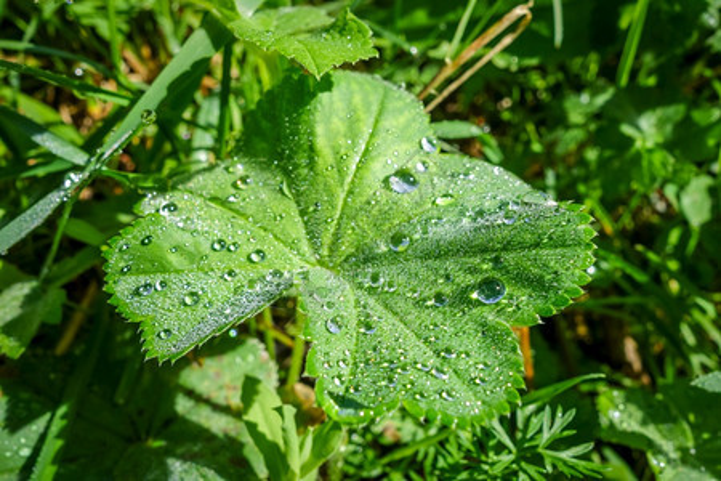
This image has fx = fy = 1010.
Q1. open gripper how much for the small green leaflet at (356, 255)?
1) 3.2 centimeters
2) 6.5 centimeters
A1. 2) 6.5 centimeters

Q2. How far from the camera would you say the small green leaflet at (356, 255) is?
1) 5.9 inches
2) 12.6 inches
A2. 1) 5.9 inches

